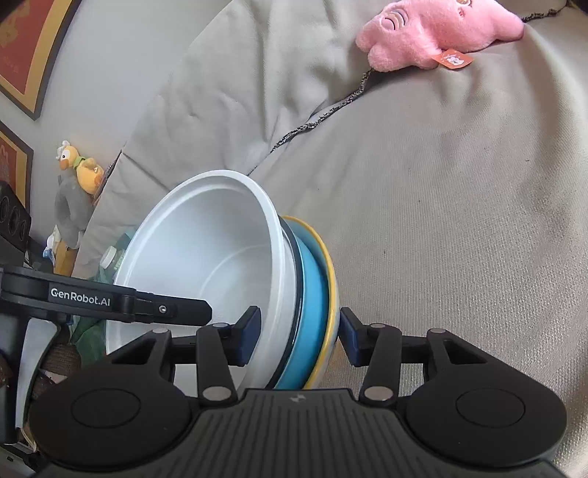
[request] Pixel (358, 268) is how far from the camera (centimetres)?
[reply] 20.4 cm
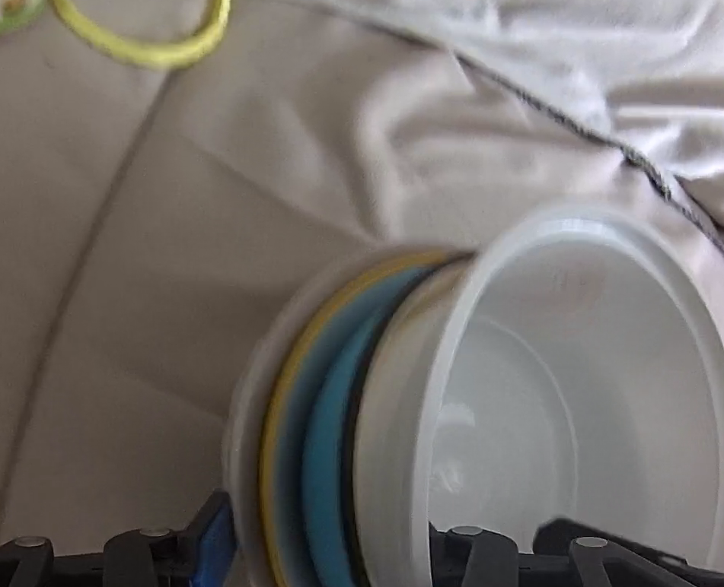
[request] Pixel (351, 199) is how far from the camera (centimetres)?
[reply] 30.3 cm
